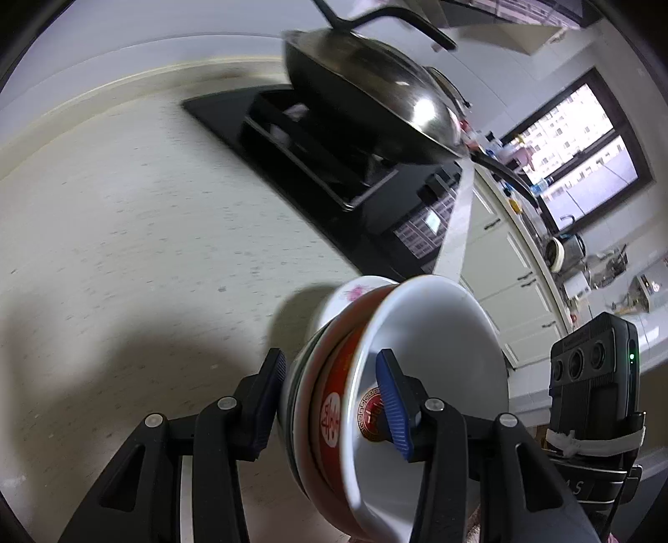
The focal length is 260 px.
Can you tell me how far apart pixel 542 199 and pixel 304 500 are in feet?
7.41

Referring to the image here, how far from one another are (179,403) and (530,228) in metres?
1.97

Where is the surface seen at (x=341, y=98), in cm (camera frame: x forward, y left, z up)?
(19.3, -1.1, 17.6)

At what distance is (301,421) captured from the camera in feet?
0.29

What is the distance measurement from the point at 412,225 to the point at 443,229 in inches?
3.85

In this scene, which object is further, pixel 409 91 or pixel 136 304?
pixel 409 91

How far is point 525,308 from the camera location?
1.43 metres

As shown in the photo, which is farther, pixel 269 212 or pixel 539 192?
pixel 539 192

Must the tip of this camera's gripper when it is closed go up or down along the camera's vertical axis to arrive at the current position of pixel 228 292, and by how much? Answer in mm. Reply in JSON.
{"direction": "up", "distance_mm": 31}

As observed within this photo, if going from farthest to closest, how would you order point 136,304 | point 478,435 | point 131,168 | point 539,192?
point 539,192, point 131,168, point 136,304, point 478,435

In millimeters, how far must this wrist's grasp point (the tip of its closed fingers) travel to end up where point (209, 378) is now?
101

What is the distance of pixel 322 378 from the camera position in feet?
0.31

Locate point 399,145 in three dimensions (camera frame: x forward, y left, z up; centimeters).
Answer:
(22.2, -7.0, 14.1)

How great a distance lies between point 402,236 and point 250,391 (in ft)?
1.01

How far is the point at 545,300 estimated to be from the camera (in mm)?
1303

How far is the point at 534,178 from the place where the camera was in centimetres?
134.9

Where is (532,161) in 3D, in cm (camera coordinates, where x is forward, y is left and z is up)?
(108.2, -126.4, 78.5)

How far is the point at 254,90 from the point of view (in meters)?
0.33

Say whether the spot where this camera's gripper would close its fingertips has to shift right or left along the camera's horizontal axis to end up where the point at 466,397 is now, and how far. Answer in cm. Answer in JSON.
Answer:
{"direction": "right", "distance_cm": 9.5}

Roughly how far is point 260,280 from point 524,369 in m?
2.41

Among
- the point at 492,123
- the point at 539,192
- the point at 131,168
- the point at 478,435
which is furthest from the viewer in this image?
the point at 539,192

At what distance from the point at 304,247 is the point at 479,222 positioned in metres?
1.41

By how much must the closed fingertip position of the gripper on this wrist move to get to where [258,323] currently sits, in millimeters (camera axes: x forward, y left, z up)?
(76, 58, 5)

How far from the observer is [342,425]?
73 millimetres

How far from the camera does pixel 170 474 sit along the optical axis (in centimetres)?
5.0

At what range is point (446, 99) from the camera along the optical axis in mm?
219
